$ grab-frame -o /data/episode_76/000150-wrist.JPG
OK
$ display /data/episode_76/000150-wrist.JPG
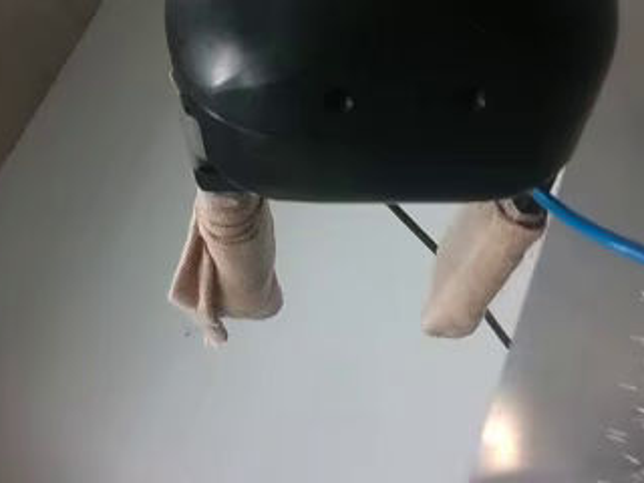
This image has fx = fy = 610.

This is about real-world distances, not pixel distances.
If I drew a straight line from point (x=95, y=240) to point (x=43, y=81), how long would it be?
around 0.84 m
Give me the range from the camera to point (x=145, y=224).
around 1.52 m
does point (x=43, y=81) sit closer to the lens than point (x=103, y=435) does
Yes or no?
no
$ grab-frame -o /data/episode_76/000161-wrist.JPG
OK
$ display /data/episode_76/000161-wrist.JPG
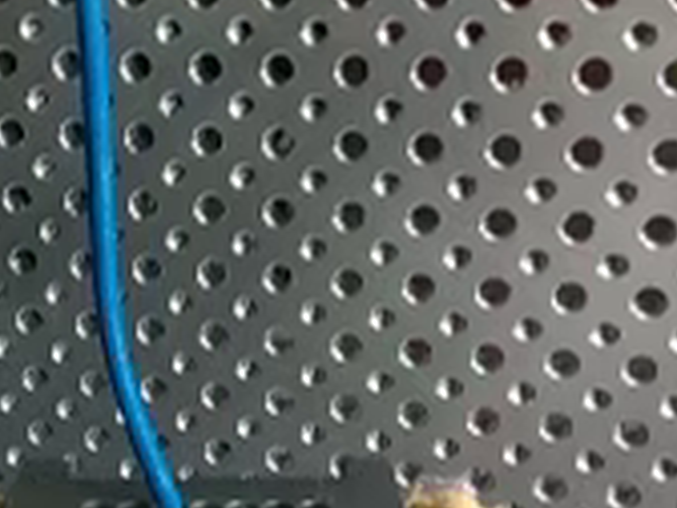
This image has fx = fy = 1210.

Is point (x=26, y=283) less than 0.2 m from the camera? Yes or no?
no
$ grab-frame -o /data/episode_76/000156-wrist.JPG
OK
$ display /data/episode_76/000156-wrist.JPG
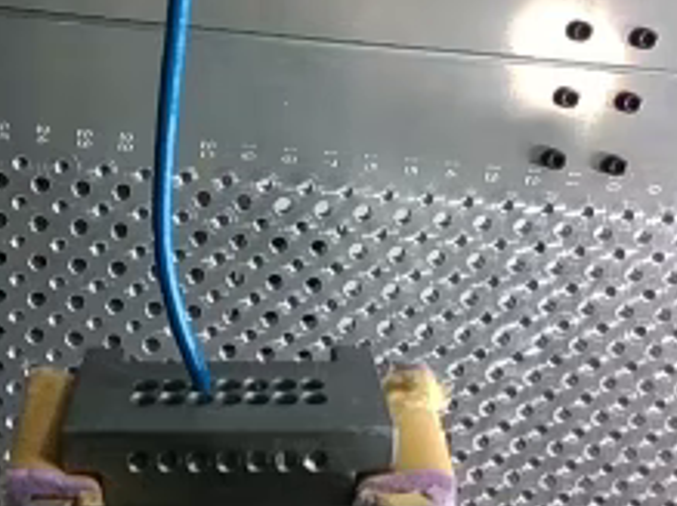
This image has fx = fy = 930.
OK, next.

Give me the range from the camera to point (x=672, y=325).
around 0.52 m
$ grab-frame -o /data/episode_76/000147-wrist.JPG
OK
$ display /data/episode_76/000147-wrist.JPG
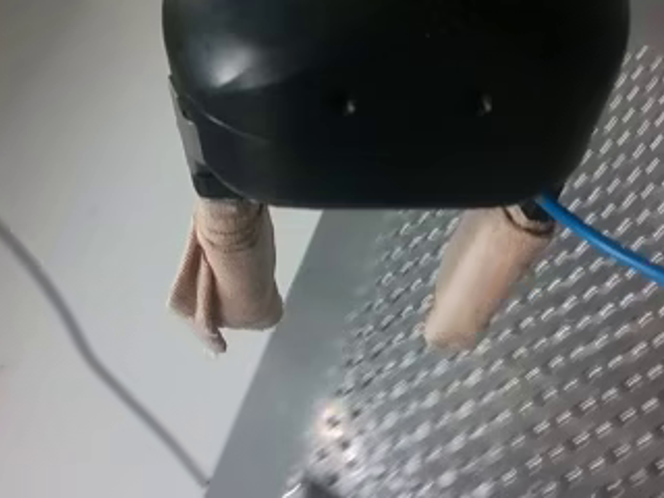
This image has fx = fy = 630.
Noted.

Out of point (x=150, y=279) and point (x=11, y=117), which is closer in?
point (x=150, y=279)
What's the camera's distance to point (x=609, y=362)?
around 0.35 m
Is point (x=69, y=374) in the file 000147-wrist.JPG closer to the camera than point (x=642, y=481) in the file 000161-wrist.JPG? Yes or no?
no
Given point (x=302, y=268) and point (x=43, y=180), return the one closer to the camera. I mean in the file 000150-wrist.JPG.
point (x=302, y=268)
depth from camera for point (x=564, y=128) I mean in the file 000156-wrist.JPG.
around 0.48 m
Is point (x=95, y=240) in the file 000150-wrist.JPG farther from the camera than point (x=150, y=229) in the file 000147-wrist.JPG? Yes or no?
yes
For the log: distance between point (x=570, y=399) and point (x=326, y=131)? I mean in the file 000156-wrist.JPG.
around 0.20 m
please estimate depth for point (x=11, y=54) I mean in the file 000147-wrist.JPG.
around 0.67 m
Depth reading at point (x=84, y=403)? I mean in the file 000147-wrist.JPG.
around 0.43 m
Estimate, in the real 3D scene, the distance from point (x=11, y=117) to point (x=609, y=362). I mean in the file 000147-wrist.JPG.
around 0.57 m
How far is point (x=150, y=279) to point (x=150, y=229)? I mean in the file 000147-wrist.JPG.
around 0.05 m
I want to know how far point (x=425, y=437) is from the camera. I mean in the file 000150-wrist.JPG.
around 1.02 m
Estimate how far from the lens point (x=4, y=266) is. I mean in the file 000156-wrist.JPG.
around 0.46 m
